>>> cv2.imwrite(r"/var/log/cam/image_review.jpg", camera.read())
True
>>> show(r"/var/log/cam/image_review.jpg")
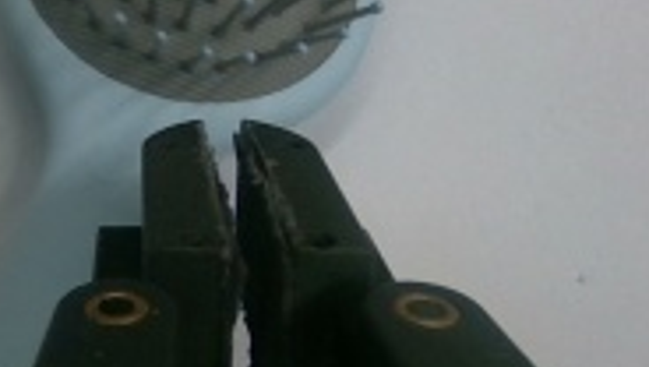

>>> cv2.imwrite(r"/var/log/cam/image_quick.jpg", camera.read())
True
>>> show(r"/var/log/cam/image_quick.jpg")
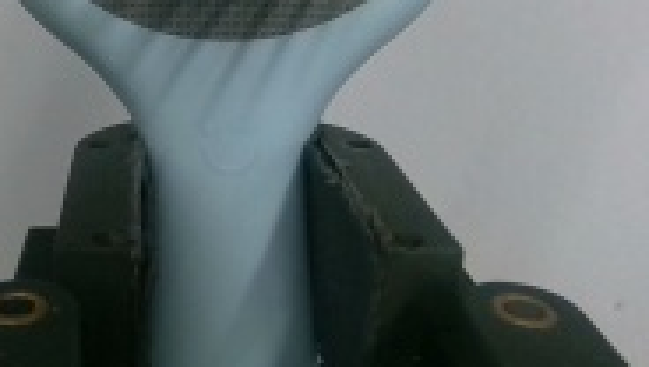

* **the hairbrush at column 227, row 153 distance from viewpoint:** 9.0 cm
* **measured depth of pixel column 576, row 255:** 22.5 cm
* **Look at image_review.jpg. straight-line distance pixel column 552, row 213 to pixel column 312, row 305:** 9.6 cm
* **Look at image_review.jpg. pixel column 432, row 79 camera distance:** 16.1 cm
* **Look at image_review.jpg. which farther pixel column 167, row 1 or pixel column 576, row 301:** pixel column 576, row 301
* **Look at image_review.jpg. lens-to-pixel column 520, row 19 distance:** 17.3 cm
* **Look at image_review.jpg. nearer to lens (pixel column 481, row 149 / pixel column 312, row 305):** pixel column 312, row 305
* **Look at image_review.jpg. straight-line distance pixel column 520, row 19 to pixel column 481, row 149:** 3.3 cm
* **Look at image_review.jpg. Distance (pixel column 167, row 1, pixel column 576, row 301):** 9.7 cm
